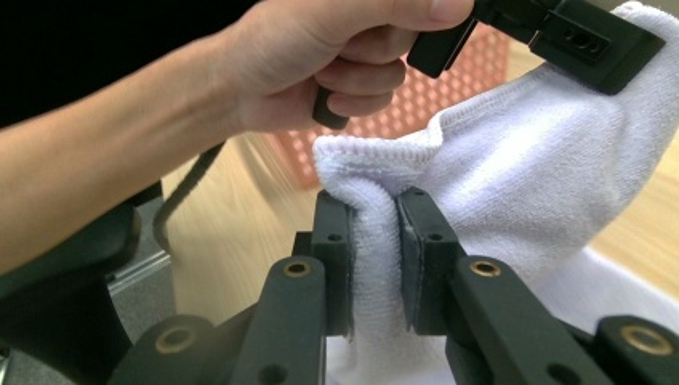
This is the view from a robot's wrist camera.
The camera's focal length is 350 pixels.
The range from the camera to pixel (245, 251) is 31.7 cm.
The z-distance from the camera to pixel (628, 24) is 13.0 cm.
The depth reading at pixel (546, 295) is 22.0 cm.
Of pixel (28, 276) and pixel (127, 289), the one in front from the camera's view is pixel (28, 276).
